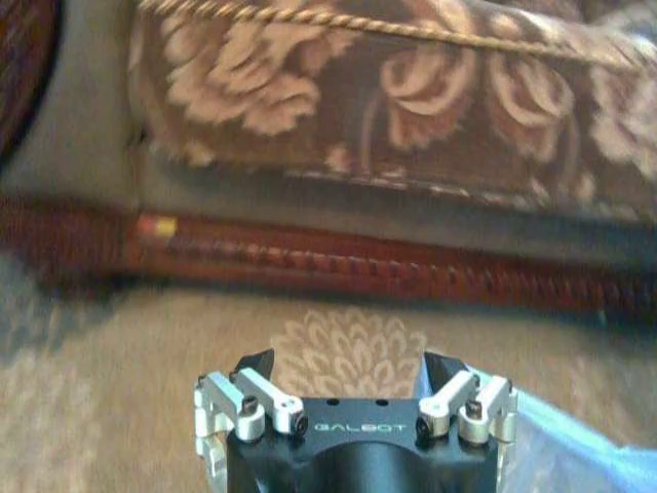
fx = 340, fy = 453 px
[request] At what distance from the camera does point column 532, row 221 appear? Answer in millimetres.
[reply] around 644mm
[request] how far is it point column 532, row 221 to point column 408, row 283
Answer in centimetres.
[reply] around 25.7cm
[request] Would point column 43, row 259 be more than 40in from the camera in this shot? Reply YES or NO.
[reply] NO
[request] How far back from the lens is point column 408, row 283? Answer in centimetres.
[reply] around 64.1cm
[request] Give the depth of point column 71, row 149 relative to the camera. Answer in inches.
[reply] around 19.7in
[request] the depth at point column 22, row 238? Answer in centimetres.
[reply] around 52.0cm
